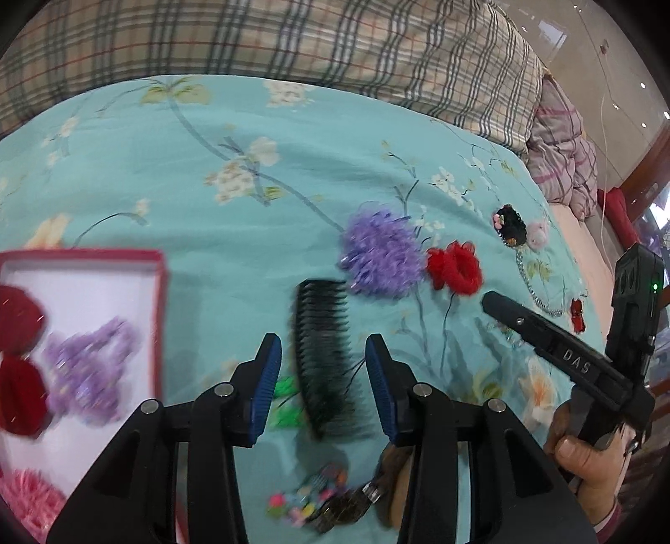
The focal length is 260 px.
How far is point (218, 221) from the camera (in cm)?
20.2
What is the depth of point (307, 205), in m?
0.232
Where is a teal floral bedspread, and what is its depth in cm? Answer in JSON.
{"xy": [245, 178], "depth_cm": 21.7}
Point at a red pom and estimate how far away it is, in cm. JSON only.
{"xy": [452, 267], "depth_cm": 21.6}
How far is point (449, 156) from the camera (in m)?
0.317
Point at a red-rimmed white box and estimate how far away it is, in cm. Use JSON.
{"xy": [103, 288], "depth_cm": 14.6}
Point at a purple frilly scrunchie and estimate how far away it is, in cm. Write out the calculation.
Location: (382, 257)
Edge pixels: (343, 247), (423, 256)
Size in the image = √((423 − 343)² + (256 − 247)²) = 81 px
Physical size ≈ 7.0 cm
Depth = focal length × physical size / size in the image = 260 × 7.0 / 81 = 22.5 cm
